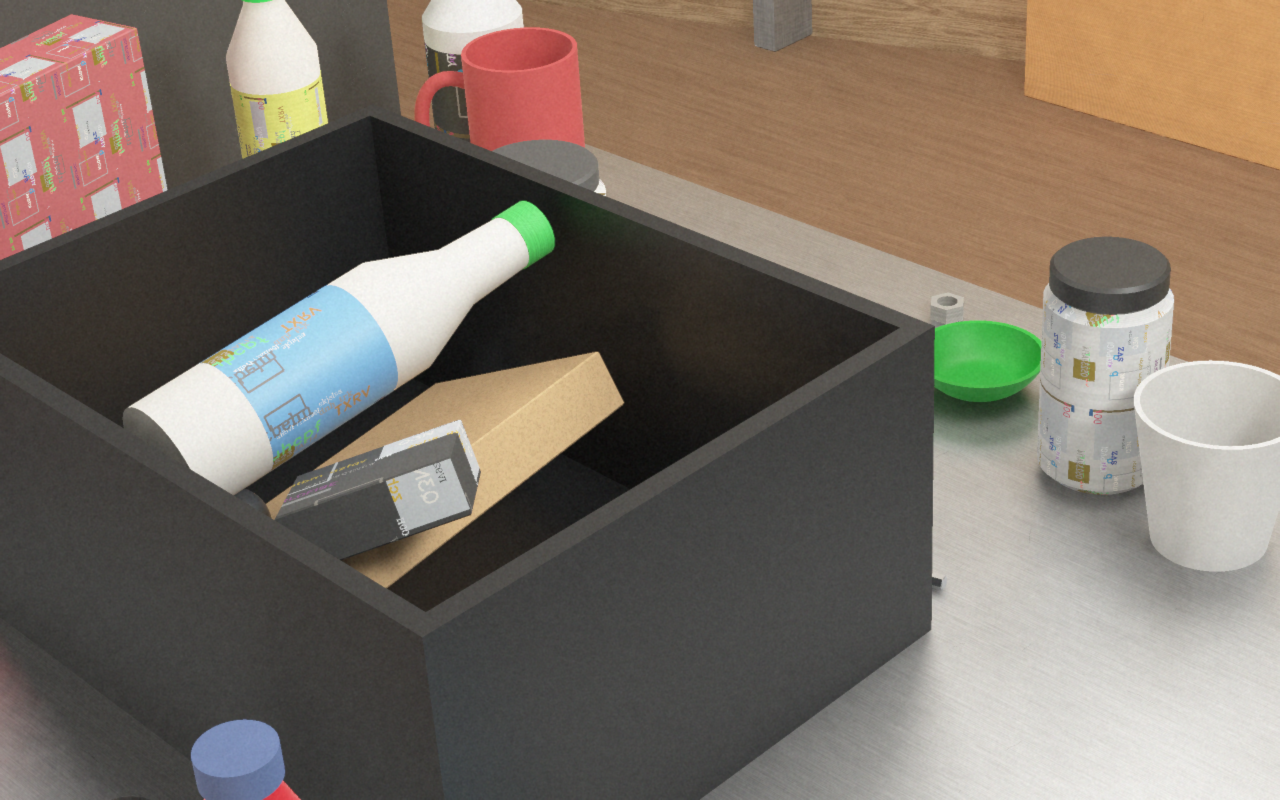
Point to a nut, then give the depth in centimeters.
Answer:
(947,308), 132.8 centimeters

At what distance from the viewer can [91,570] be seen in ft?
3.344

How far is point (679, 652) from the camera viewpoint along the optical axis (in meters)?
0.935

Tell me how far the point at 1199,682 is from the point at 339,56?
2.981 feet

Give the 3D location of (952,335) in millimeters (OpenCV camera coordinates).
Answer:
(182, -38, 1288)

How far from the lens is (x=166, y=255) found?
1.161 m

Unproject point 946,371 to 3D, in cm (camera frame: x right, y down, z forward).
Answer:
(17.7, -1.6, 127.7)

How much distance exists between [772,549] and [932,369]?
11.7 centimetres

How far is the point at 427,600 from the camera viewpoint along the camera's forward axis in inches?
44.04

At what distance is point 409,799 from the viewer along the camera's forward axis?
2.883ft

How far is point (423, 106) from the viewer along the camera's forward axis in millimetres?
1477

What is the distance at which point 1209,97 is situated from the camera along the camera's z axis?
11.114 ft

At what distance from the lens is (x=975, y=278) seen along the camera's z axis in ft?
10.249

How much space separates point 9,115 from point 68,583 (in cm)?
34.7

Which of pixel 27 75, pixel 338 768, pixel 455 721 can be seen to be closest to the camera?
pixel 455 721

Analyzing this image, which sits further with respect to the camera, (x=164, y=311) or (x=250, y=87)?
(x=250, y=87)

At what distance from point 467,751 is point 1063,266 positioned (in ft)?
1.443

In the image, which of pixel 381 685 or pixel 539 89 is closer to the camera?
pixel 381 685

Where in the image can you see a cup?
(1205, 482)
